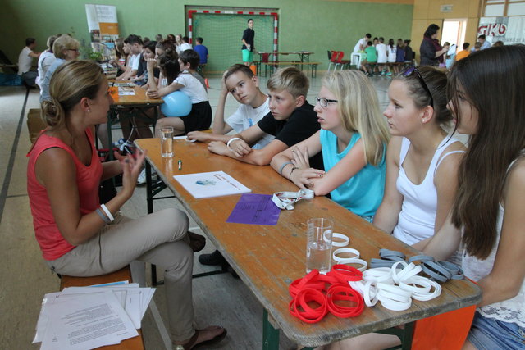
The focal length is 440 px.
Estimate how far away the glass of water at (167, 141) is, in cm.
227.9
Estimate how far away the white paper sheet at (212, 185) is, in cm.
183.9
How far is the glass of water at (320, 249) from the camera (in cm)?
114.5
